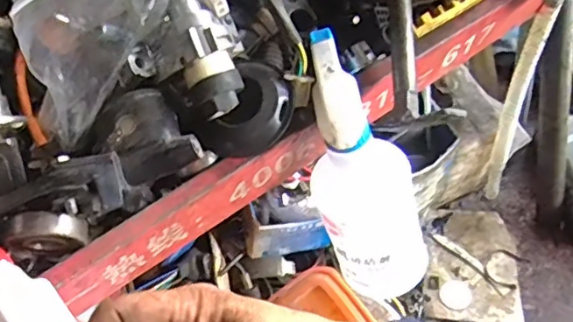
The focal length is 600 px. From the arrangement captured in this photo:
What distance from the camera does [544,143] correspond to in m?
0.755

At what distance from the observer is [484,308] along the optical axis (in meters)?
0.765

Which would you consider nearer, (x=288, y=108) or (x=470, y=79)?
(x=288, y=108)

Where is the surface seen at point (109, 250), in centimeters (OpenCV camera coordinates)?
(-10.8, 5.5, 36.4)

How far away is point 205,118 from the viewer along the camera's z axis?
378 mm

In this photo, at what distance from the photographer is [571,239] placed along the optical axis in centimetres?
82.3

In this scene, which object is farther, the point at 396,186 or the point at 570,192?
the point at 570,192

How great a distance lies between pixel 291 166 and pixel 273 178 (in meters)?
0.016

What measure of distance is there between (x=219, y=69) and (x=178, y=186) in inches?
3.35

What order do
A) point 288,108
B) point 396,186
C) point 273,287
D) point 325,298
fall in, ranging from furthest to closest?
point 273,287 > point 325,298 > point 396,186 > point 288,108

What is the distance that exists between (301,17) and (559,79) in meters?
0.379

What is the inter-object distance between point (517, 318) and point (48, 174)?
64.1 centimetres

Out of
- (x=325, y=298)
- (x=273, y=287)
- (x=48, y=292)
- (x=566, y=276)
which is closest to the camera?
(x=48, y=292)

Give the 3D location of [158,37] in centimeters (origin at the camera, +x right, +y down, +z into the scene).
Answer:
(-8.0, -7.7, 37.3)

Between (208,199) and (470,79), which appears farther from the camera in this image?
(470,79)

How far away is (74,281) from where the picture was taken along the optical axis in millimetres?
363

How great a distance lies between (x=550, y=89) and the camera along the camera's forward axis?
700 millimetres

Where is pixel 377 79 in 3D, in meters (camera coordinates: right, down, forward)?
(0.064, -0.058, 0.424)

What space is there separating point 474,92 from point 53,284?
55.9 centimetres

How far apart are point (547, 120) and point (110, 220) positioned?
55.3 cm

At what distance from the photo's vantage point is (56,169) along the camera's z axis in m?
0.339

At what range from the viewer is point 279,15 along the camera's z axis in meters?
0.374

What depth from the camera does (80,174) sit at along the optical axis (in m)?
0.337
